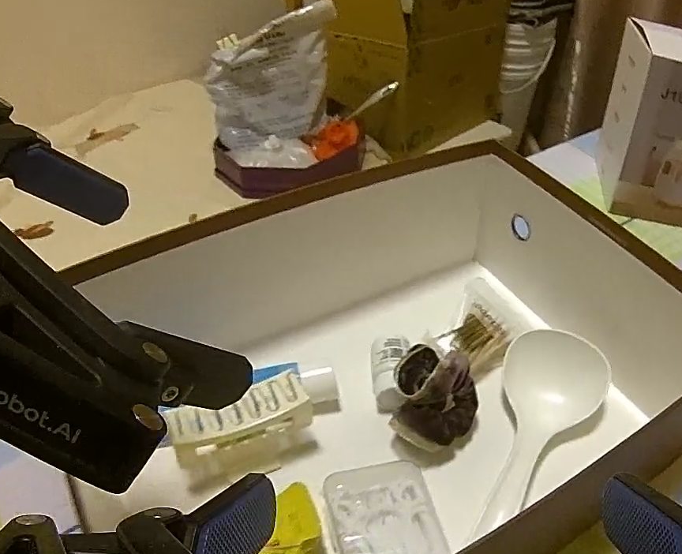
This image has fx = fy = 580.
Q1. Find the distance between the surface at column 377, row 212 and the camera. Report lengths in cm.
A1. 42.5 centimetres

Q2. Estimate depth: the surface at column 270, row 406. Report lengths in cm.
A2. 33.9 centimetres

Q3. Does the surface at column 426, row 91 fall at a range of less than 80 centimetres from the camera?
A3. No

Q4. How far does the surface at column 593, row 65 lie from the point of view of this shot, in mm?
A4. 1561 millimetres

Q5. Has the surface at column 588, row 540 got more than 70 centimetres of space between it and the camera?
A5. No

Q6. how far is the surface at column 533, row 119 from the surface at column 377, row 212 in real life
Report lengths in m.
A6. 1.558 metres

